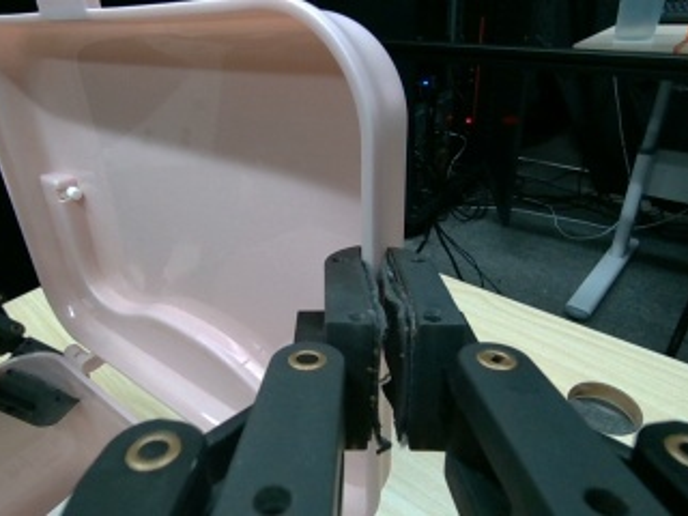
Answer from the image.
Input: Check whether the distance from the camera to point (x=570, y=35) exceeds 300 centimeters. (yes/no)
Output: no
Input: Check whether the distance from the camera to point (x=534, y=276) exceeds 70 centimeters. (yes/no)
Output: yes
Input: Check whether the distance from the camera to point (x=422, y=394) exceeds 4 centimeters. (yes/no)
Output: yes
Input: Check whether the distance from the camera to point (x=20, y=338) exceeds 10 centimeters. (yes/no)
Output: yes
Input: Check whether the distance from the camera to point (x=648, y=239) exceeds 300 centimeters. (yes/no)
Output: no
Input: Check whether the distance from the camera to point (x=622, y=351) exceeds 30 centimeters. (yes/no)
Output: yes
